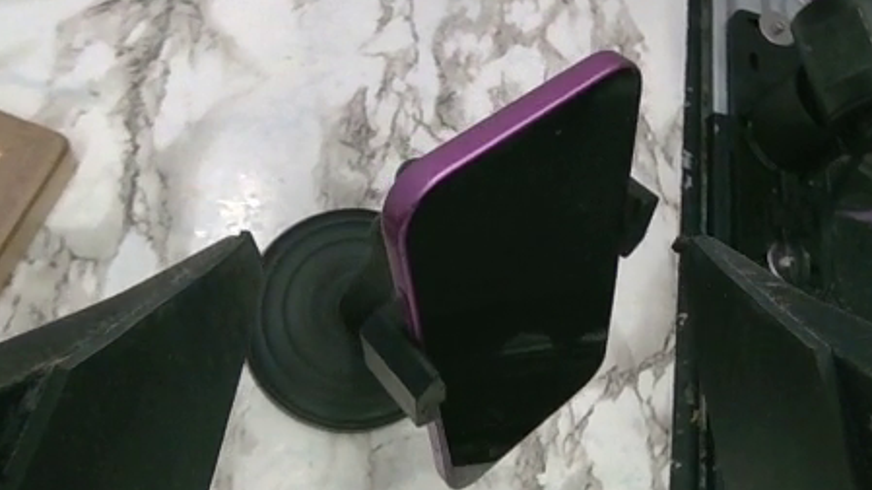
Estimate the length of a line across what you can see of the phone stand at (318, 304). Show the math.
Actual span ≈ 10.6 cm
Endpoints: (288, 229), (368, 428)
Span in the image = √((368 - 288)² + (428 - 229)²) = 214 px
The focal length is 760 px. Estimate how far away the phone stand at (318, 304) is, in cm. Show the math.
Distance from the camera = focal length × actual span / span in the image = 760 × 10.6 / 214 = 37.6 cm
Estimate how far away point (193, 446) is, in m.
0.119
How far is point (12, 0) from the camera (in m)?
0.405
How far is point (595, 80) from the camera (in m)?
0.163
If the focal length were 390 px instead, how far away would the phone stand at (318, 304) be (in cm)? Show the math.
Distance from the camera = focal length × actual span / span in the image = 390 × 10.6 / 214 = 19.3 cm
